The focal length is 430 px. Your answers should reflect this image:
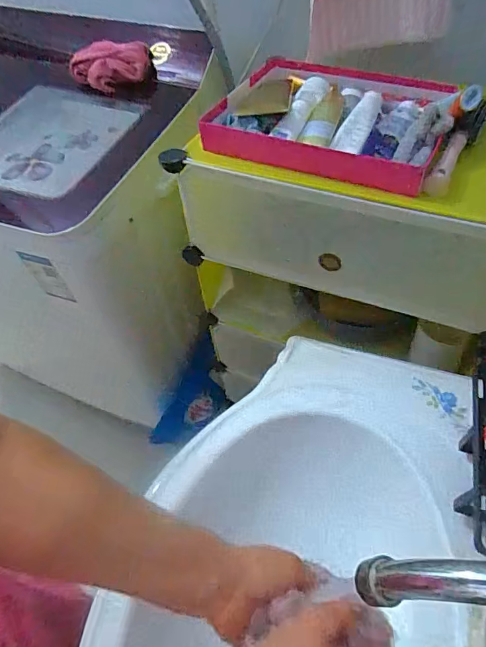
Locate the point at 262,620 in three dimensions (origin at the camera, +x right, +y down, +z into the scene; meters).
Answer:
(0.017, 0.236, 0.364)

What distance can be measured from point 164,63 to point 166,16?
0.301 feet

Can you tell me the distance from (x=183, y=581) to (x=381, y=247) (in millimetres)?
391

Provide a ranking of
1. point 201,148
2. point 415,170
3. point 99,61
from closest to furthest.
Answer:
point 415,170 → point 201,148 → point 99,61

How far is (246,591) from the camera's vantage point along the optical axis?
13.93 inches

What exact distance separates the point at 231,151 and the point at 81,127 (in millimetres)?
348

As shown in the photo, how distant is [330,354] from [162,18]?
0.695m

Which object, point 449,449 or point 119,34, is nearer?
point 449,449

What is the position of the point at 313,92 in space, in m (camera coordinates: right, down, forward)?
(0.099, -0.325, 0.565)

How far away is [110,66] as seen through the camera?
0.730 metres

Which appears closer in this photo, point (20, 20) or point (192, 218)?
point (192, 218)

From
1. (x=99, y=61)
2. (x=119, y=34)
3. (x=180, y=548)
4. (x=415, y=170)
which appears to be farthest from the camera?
(x=119, y=34)

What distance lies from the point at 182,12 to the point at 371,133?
469 millimetres

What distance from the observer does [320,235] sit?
0.539m

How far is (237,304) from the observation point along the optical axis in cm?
81.4

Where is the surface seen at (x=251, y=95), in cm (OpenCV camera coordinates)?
(1.4, -37.5, 66.6)

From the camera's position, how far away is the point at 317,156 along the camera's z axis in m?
0.485

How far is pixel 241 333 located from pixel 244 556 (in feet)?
1.683

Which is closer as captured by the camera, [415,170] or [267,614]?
[267,614]

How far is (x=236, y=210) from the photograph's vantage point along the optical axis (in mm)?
575

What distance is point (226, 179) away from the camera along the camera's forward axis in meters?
0.533

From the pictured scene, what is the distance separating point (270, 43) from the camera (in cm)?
90.7

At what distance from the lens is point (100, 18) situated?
0.816 m
